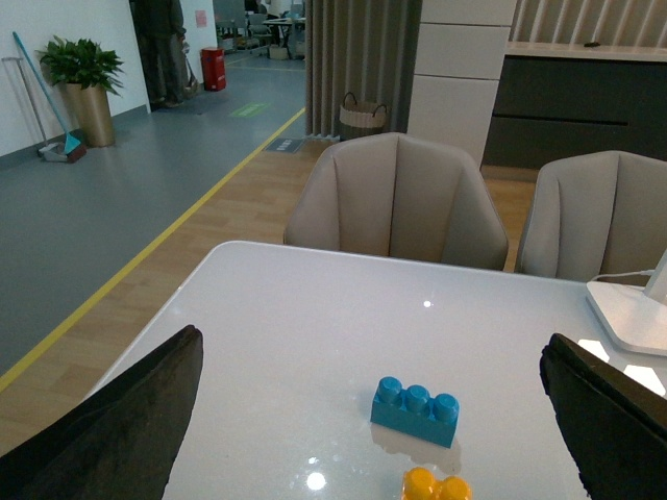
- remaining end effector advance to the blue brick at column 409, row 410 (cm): 22.9
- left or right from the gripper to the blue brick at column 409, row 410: right
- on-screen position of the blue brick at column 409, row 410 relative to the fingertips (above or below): below
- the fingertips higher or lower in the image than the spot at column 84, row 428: higher
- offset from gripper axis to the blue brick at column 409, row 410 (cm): right: 7.5, down: 30.3
